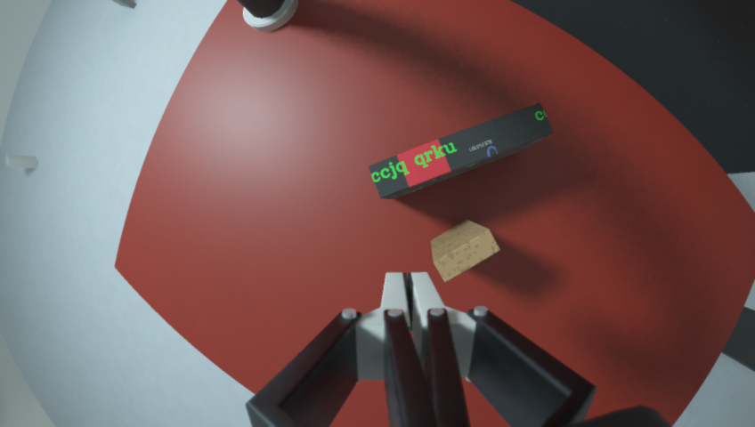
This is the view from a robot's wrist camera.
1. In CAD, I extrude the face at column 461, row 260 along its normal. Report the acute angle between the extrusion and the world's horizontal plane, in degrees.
90
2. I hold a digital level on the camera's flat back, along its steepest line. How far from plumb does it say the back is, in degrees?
81
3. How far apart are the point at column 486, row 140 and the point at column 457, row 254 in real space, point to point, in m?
0.108
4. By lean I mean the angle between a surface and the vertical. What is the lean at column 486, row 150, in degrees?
90
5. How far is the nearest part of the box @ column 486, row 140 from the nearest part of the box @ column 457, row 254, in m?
0.056
